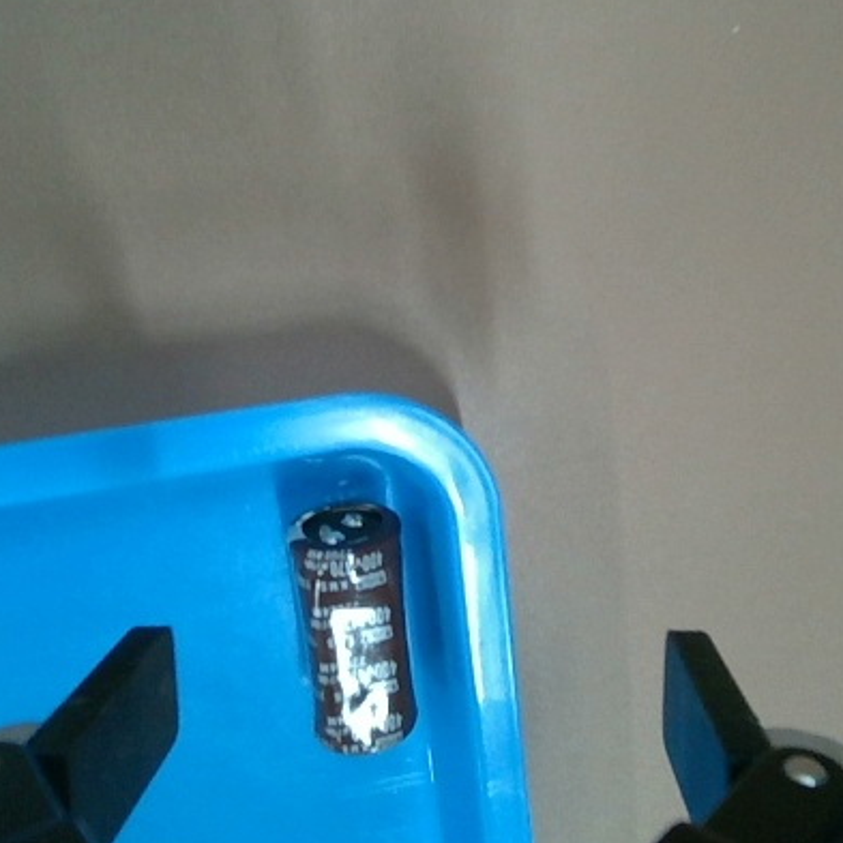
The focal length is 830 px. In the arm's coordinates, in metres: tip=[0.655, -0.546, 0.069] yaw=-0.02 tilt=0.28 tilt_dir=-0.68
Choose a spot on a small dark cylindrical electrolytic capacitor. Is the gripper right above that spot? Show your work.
Small dark cylindrical electrolytic capacitor: at (344, 545)
Going straight down, the gripper lands at: (390, 566)
Gap right in the image ~ -0.011 m
Gap up in the image ~ 0.006 m
Image right, in the arm's axes = (cos(yaw), sin(yaw)) = (cos(-0.02), sin(-0.02)) = (1.000, -0.020)
Image up, in the arm's axes = (-sin(yaw), cos(yaw)) = (0.020, 1.000)
Move = gap right * image right + gap up * image up = -0.011 * (1.000, -0.020) + 0.006 * (0.020, 1.000) = (-0.011, 0.006) m
Target = tip + move = (0.655, -0.546) + (-0.011, 0.006) = (0.644, -0.540) m
Distance to move = sqrt((-0.011)**2 + 0.006**2) = 0.013 m
Lined up (within 0.02 m)? 0.013 < 0.02, so yes
